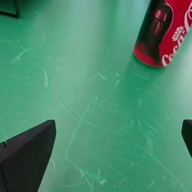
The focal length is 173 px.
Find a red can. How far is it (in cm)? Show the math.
Position in the image: (166, 32)
Endpoints: (145, 14), (184, 37)
Span in the image = sqrt((184 - 145)^2 + (37 - 14)^2) = 45 px
True span: about 6.5 cm
Depth = focal length * true span / span in the image = 173 * 6.5 / 45 = 25.0 cm
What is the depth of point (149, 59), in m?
0.268
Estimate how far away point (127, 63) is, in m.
0.282
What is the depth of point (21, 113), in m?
0.184
